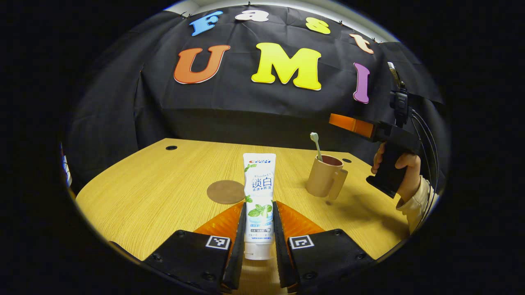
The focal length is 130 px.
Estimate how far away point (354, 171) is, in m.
0.443
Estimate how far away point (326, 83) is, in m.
0.535
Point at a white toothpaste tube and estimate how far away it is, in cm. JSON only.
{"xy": [259, 192], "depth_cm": 12.5}
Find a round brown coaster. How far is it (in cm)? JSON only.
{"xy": [225, 191], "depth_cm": 27.0}
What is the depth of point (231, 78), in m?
0.497
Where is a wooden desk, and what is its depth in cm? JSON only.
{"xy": [164, 180], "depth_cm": 26.0}
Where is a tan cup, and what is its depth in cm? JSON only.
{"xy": [326, 178], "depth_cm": 25.7}
